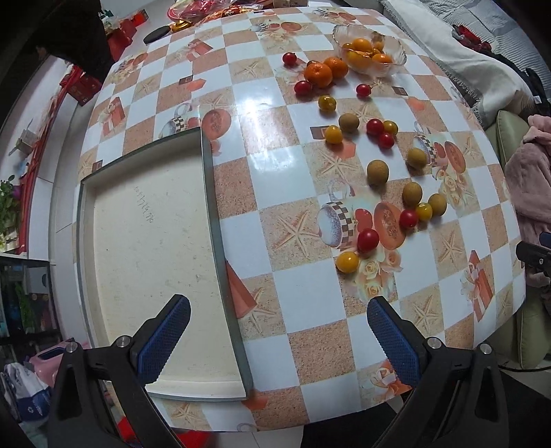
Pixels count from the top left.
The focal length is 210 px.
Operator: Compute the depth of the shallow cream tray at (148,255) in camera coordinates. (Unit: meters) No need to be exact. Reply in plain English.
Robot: The shallow cream tray at (148,255) is at a depth of 0.22 meters.
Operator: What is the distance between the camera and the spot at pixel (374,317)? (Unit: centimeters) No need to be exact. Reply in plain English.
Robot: The spot at pixel (374,317) lies at roughly 10 centimeters from the camera.
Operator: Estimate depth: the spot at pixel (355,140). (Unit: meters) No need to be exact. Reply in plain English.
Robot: From the viewpoint of this photo, the spot at pixel (355,140) is 0.23 meters away.
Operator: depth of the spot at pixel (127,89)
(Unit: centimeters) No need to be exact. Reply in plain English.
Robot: Measured from the camera, the spot at pixel (127,89) is 27 centimeters away.
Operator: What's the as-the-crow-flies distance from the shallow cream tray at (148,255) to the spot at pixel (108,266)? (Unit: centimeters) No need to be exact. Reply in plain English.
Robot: The distance from the shallow cream tray at (148,255) to the spot at pixel (108,266) is 8 centimeters.
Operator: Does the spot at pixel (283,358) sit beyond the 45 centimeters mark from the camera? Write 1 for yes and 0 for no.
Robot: 0
